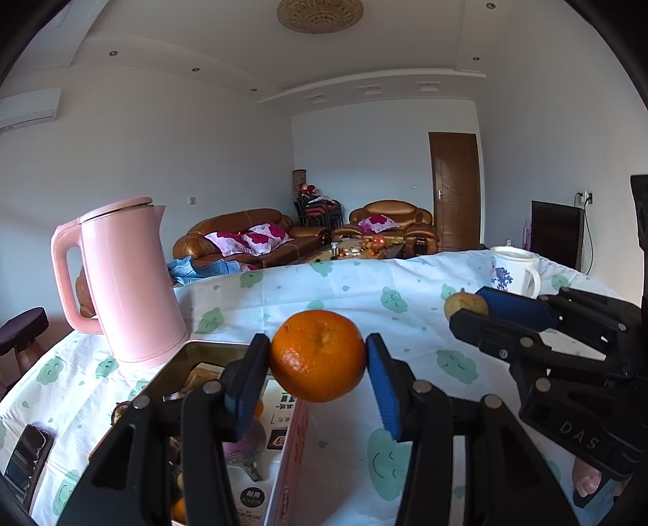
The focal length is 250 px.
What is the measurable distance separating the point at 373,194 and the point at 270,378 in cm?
433.8

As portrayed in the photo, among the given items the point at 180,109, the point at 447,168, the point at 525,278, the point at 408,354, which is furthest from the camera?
the point at 447,168

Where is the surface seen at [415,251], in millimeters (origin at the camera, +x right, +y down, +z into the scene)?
(1323, -336, 3137)

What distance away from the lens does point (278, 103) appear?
360.0 centimetres

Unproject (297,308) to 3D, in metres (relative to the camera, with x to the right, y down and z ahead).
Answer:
(-0.032, 0.054, 0.412)

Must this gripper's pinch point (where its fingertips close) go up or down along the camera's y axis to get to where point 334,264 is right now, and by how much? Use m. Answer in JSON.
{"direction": "up", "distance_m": 0.059}

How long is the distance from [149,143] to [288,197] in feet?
9.37

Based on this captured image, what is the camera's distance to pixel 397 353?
0.29 meters

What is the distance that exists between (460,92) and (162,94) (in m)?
4.37

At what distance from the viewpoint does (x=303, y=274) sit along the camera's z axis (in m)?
0.45

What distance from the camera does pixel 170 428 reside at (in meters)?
0.06

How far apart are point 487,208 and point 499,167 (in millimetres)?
891

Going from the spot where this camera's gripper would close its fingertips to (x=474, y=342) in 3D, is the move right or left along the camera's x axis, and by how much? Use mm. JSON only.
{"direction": "right", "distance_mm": 83}

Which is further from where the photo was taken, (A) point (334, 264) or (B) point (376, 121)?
(B) point (376, 121)

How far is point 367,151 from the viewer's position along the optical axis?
3968mm

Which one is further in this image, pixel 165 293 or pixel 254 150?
pixel 254 150

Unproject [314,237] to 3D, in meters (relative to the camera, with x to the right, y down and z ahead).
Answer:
(-0.032, -0.551, 3.427)

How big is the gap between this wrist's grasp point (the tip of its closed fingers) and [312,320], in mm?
24

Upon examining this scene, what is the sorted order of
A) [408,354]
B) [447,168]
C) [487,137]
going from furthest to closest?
[447,168] → [487,137] → [408,354]

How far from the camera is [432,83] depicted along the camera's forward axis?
8.685 feet

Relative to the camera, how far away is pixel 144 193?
6.571ft

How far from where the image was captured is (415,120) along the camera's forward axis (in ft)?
11.34

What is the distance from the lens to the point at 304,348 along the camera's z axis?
102 mm

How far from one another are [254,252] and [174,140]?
169.1 centimetres

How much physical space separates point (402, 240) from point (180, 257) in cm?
259.0

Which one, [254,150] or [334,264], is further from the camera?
[254,150]

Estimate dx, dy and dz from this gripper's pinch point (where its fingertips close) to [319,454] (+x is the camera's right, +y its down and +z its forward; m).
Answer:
(0.002, 0.111, 0.034)
